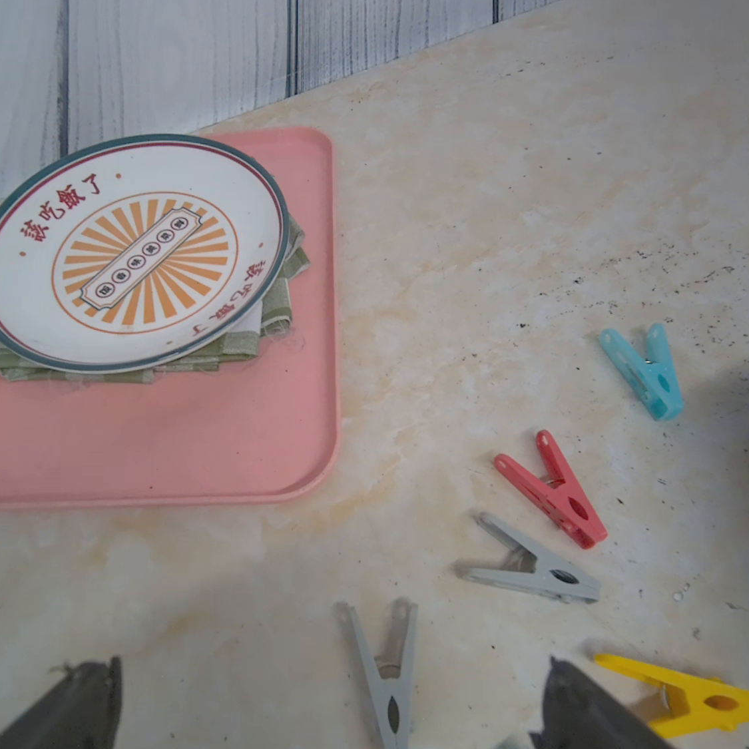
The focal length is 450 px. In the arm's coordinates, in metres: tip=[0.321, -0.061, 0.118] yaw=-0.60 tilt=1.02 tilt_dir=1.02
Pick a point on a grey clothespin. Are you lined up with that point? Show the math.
Grey clothespin: at (385, 682)
Spot straight below the gripper: (332, 692)
Error right in the image ≈ 0.022 m
Error up in the image ≈ 0.003 m
Image right, in the arm's axes = (cos(yaw), sin(yaw)) = (cos(-0.60), sin(-0.60)) = (0.825, -0.565)
Image up, in the arm's axes = (-sin(yaw), cos(yaw)) = (0.565, 0.825)
Move = error right × image right + error up × image up = 0.022 × (0.825, -0.565) + 0.003 × (0.565, 0.825) = (0.020, -0.010) m
New position = tip + move = (0.321, -0.061) + (0.020, -0.010) = (0.341, -0.071) m
Length of the move = √(0.020² + (-0.010)²) = 0.022 m
Lined up (within 0.02 m)? 0.022 ≥ 0.02, so no
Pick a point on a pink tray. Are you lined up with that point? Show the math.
Pink tray: at (141, 439)
Spot straight below the gripper: (332, 692)
Error right in the image ≈ -0.103 m
Error up in the image ≈ 0.116 m
Image right, in the arm's axes = (cos(yaw), sin(yaw)) = (cos(-0.60), sin(-0.60)) = (0.825, -0.565)
Image up, in the arm's axes = (-sin(yaw), cos(yaw)) = (0.565, 0.825)
Move = error right × image right + error up × image up = -0.103 × (0.825, -0.565) + 0.116 × (0.565, 0.825) = (-0.019, 0.154) m
New position = tip + move = (0.321, -0.061) + (-0.019, 0.154) = (0.302, 0.093) m
Length of the move = √((-0.019)² + 0.154²) = 0.155 m
Lined up (within 0.02 m)? 0.155 ≥ 0.02, so no
